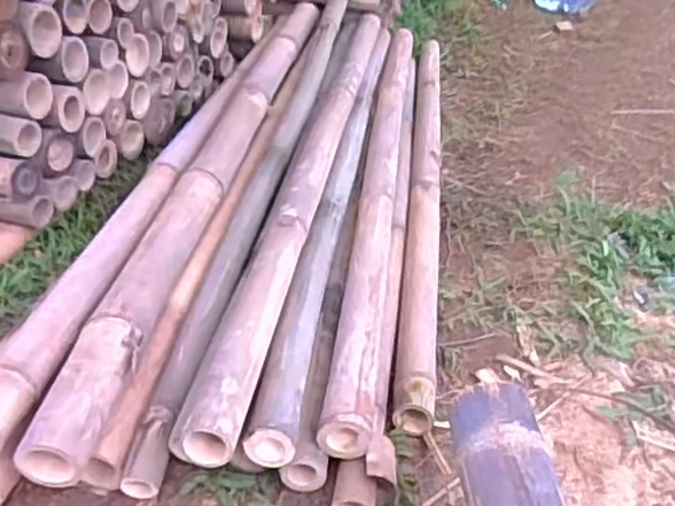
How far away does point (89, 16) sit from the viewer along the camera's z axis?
1.39 meters

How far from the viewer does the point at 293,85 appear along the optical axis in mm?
1820

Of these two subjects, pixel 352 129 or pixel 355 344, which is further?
pixel 352 129

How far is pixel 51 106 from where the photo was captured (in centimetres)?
131.2

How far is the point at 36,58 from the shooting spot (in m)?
1.27

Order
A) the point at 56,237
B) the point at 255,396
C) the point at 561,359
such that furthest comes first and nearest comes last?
the point at 56,237 > the point at 561,359 > the point at 255,396

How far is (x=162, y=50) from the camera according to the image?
1695 millimetres

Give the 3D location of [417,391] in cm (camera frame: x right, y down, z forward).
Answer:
(11.0, 19.1, 102.1)

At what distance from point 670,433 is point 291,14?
1584 mm

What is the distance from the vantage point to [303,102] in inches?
69.34

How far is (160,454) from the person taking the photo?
893mm

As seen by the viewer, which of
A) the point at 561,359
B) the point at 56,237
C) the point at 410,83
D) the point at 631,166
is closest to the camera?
the point at 561,359

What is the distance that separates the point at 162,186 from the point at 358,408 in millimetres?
591

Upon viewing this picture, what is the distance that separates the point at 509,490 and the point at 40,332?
632 millimetres

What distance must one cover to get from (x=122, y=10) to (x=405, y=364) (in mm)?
924

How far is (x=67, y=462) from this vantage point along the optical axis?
82.2 centimetres

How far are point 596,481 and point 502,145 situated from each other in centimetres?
114.7

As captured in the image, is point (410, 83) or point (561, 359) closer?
point (561, 359)

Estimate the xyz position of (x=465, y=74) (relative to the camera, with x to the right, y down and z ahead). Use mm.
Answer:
(422, -590, 2439)

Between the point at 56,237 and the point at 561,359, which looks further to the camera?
the point at 56,237

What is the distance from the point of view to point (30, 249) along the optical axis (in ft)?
4.32

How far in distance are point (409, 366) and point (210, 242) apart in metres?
0.40

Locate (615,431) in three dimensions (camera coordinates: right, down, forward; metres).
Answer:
(0.410, 0.264, 1.081)
